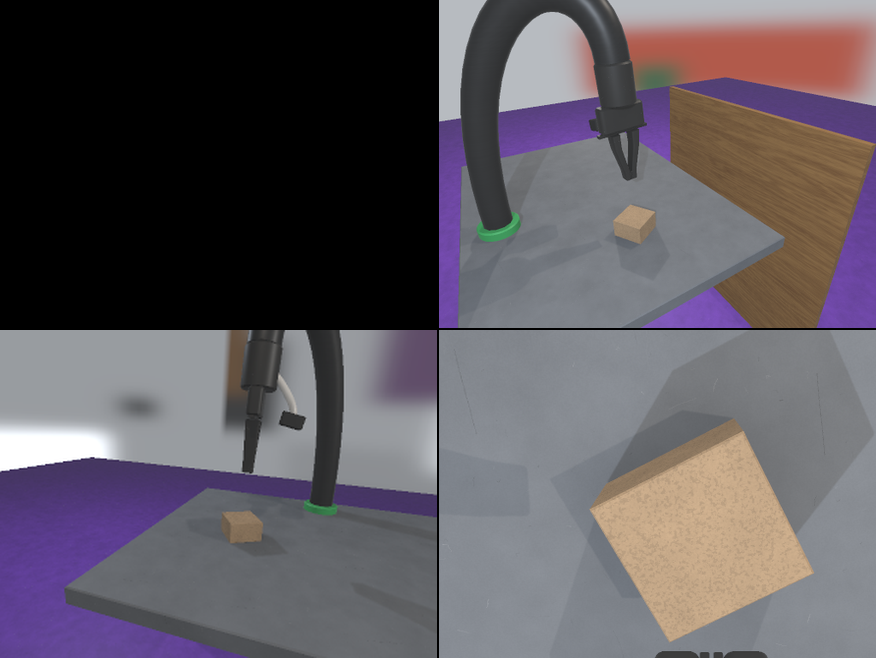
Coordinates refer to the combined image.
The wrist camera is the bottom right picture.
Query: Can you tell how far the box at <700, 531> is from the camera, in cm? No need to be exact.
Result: It's roughly 20 cm from the lens.
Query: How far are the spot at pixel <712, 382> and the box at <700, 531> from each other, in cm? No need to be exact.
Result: Around 7 cm.
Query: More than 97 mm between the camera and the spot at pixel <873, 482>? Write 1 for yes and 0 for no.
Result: 1
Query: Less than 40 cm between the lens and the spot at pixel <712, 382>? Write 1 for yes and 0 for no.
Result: 1
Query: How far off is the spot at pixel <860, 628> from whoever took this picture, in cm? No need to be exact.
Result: Depth: 25 cm.
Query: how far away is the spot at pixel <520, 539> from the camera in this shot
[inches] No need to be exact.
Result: I'd say 10 in.
